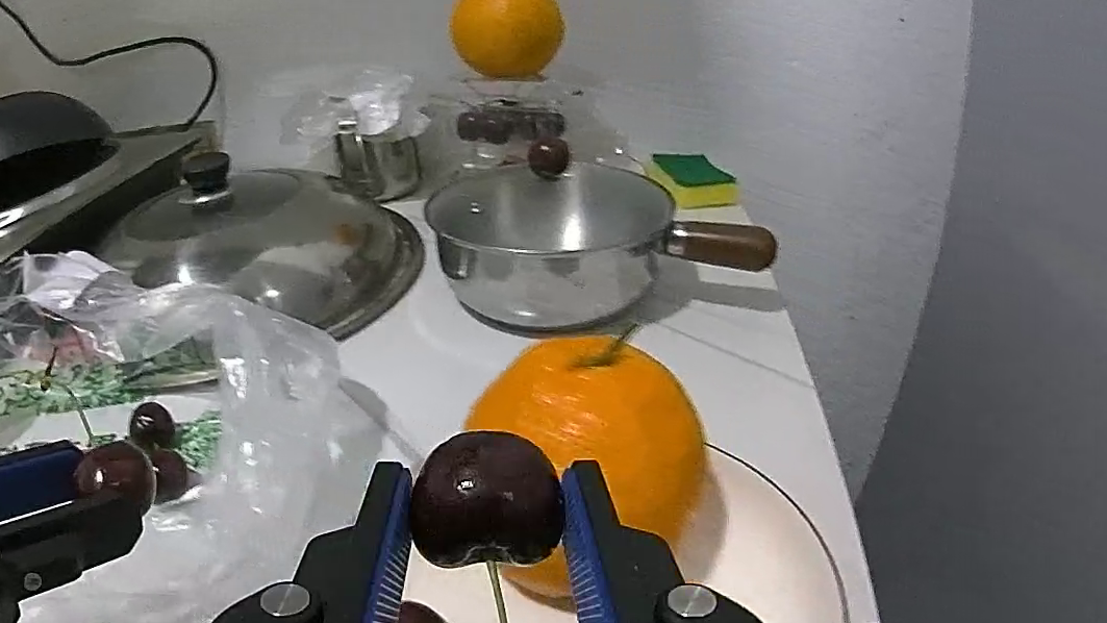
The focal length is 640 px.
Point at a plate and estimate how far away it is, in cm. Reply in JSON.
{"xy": [751, 543], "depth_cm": 23.2}
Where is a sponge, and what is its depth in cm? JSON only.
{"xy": [693, 181], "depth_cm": 58.0}
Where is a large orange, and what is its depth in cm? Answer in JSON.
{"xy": [629, 417], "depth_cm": 19.5}
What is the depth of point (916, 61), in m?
0.533
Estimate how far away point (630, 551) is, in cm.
9.2
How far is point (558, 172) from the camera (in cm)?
40.8
